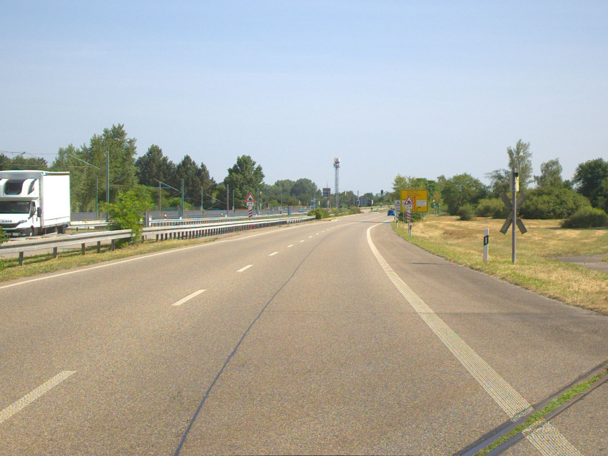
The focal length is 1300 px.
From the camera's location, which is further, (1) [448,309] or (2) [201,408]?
(1) [448,309]

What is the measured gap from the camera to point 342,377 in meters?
10.8

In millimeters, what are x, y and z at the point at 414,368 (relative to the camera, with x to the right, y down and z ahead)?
(974, 1228, 11500)

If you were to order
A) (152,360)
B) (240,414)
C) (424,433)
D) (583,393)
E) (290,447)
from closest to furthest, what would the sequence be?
(290,447)
(424,433)
(240,414)
(583,393)
(152,360)

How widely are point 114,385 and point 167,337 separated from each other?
351cm

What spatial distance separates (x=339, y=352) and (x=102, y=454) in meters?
5.30

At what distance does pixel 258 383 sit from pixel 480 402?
1.83 metres

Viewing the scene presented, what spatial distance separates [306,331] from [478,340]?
200cm

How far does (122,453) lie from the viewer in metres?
7.63

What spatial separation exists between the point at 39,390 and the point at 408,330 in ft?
19.0

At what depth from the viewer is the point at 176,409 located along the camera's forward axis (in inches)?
357

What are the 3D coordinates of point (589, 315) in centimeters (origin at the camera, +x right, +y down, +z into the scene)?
(376, 114, 1709)

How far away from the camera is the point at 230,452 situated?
764 cm

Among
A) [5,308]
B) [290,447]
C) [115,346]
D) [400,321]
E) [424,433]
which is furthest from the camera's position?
[5,308]

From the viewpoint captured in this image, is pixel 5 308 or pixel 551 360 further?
pixel 5 308

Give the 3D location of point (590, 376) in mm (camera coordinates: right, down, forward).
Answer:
(2432, 1256, 11048)

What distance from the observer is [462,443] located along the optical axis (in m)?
8.00

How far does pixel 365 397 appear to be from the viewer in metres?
9.73

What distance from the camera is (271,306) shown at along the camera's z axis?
1793cm

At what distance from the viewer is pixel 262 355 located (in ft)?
40.4

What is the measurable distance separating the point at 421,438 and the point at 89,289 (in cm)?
1372

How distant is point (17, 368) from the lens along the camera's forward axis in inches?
444

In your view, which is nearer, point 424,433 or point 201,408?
point 424,433
